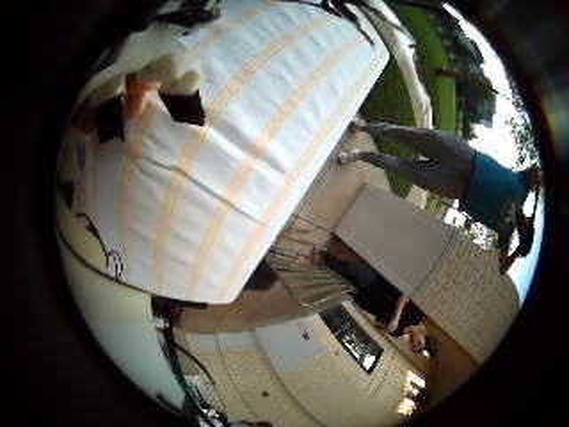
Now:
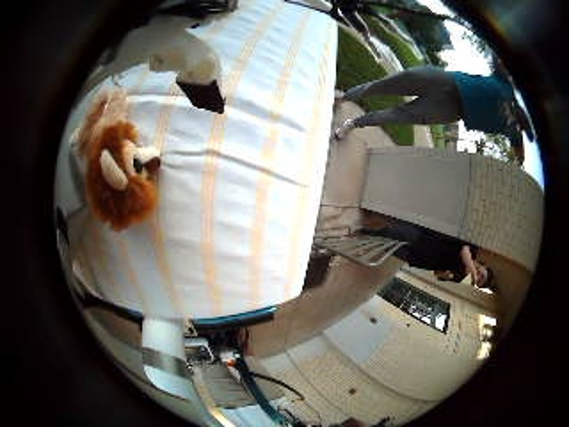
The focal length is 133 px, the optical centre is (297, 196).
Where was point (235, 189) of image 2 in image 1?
[193, 210]
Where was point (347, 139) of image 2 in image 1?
[348, 166]
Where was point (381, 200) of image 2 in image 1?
[354, 234]
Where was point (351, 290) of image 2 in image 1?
[294, 302]
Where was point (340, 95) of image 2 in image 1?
[361, 123]
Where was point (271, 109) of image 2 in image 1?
[255, 141]
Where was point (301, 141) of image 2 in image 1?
[275, 183]
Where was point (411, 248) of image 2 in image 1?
[362, 289]
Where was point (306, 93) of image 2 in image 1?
[305, 132]
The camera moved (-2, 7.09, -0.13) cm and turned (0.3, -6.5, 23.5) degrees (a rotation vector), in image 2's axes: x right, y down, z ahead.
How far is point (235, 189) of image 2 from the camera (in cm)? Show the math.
In image 1: (193, 210)
Lens distortion: too large to triangulate
Depth by eye ≈ 14.9 cm
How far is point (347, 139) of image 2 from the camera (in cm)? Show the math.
In image 1: (348, 166)
Lens distortion: small
With the camera's turn undone = (348, 166) rotated by (-0.3, 6.5, -23.5) degrees = (348, 144)
Disparity in y = 144 - 139 = 5 px, too small to triangulate
Depth by eye ≈ 129.0 cm
